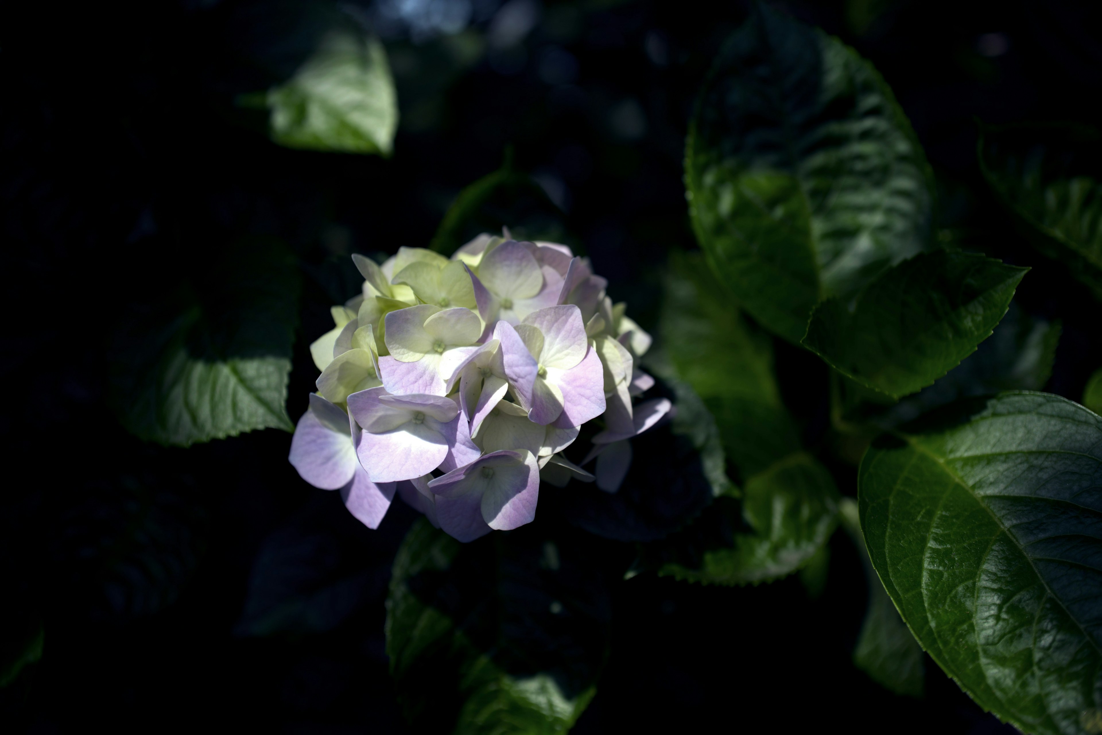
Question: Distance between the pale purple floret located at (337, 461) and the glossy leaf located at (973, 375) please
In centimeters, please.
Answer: about 23.1 centimeters

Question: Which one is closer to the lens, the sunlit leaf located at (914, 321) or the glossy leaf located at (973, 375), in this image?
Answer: the sunlit leaf

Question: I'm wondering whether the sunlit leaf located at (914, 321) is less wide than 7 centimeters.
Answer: yes

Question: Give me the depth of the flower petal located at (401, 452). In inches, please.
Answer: about 7.5 inches

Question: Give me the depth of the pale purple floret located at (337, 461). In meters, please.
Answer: about 0.207 meters

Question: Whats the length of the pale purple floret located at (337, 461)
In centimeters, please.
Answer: about 3.7 centimeters

